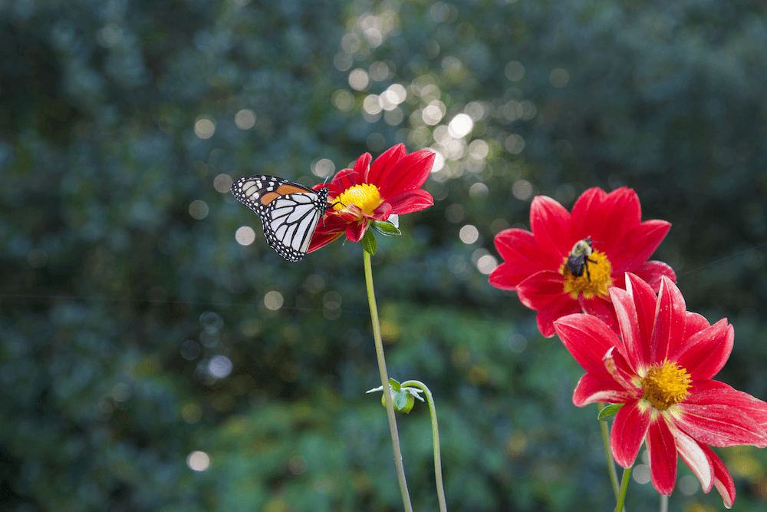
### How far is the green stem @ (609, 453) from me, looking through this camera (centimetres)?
33.7 cm

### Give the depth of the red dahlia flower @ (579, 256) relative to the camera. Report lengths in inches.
14.7 in

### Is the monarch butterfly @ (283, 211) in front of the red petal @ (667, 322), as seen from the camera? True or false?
false

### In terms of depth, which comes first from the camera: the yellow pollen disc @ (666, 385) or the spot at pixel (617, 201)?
the yellow pollen disc @ (666, 385)

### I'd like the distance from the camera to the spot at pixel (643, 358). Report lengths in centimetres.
31.8 cm

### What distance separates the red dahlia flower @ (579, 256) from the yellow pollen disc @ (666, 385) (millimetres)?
88 mm

